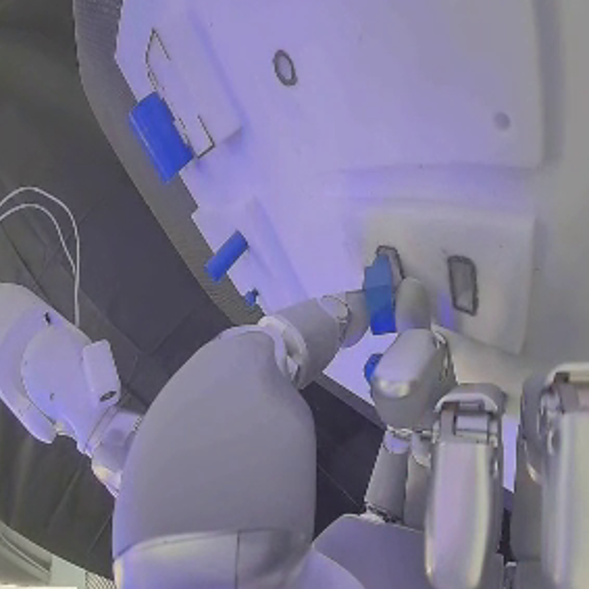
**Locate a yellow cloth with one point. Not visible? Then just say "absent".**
absent

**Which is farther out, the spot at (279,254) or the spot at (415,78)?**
spot at (279,254)

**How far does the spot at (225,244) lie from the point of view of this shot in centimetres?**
23.0

